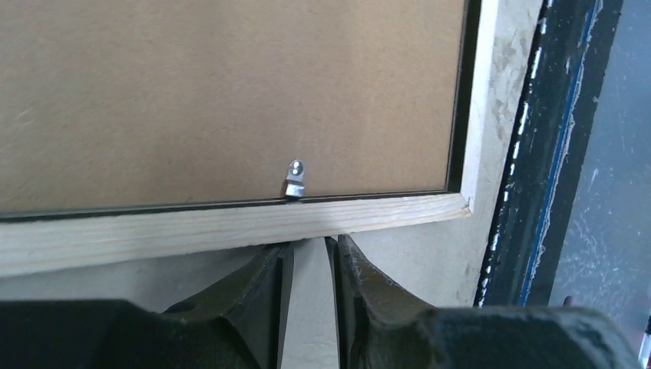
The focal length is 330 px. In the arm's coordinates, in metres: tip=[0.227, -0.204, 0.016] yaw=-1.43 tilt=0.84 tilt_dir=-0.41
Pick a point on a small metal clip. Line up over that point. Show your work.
Small metal clip: pixel (295, 187)
Spot straight below the gripper: (313, 243)
Offset right in the image ≈ -0.008 m
Offset up in the image ≈ 0.025 m
Image right, in the arm's axes = (cos(yaw), sin(yaw)) = (cos(-1.43), sin(-1.43)) = (0.140, -0.990)
Image up, in the arm's axes = (-sin(yaw), cos(yaw)) = (0.990, 0.140)
Move = offset right × image right + offset up × image up = -0.008 × (0.140, -0.990) + 0.025 × (0.990, 0.140) = (0.024, 0.011) m
Target = tip + move = (0.227, -0.204) + (0.024, 0.011) = (0.251, -0.193) m
Distance to move = √(0.024² + 0.011²) = 0.026 m
Lined up to begin with (within 0.02 m)? 0.026 ≥ 0.02, so no
